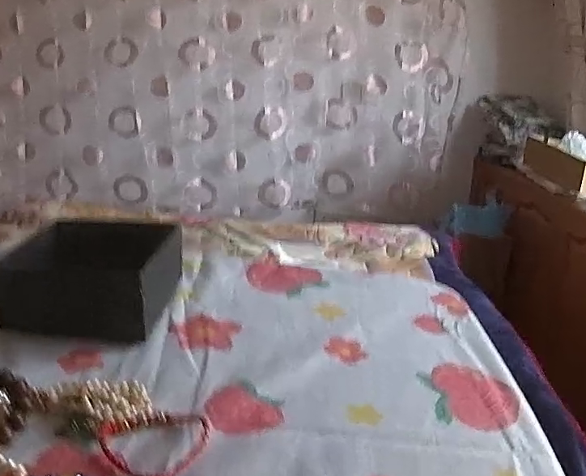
what is distance of the spot at (139, 452) to the camera
(a) 0.24 m
(b) 1.37 m
(c) 0.76 m
(d) 0.43 m
Answer:
a
what is distance of the spot at (532, 173) to the camera
(a) 0.97 m
(b) 1.82 m
Answer:
b
what is distance of the spot at (152, 292) to the camera
(a) 0.36 m
(b) 0.20 m
Answer:
a
what is distance of the spot at (254, 96) to the camera
(a) 4.12 m
(b) 1.11 m
(c) 0.57 m
(d) 2.13 m
Answer:
d
what is distance of the spot at (367, 54) to the camera
(a) 2.09 m
(b) 4.17 m
Answer:
a
what is distance of the spot at (253, 354) to the camera
(a) 0.35 m
(b) 0.17 m
(c) 0.12 m
(d) 0.24 m
Answer:
a
